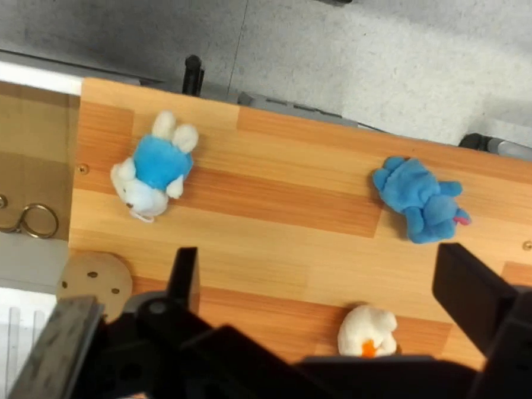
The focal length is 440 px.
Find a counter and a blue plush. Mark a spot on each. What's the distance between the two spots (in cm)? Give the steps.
Counter: at (283, 248), depth ≈ 32.9 cm
Blue plush: at (420, 198), depth ≈ 30.4 cm
Gap in the image plane ≈ 10.1 cm
Depth gap = 32.9 - 30.4 = 2.5 cm
Total distance = √(gap in the image plane² + depth gap²) = √(10.1² + 2.5²) = 10.4 cm
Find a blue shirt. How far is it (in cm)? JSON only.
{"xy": [159, 163], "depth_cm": 27.3}
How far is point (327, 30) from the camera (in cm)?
86.1
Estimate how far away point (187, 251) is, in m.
0.151
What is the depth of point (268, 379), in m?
0.081
